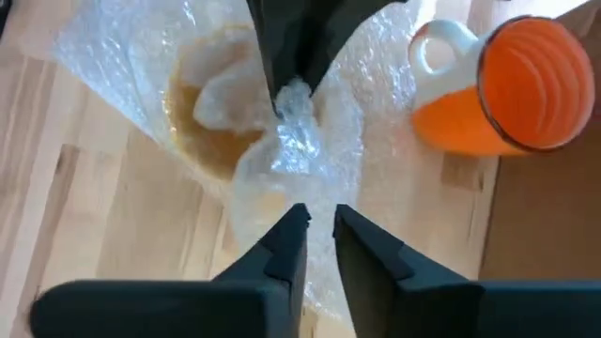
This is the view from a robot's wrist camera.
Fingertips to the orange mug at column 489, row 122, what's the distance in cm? 13.8
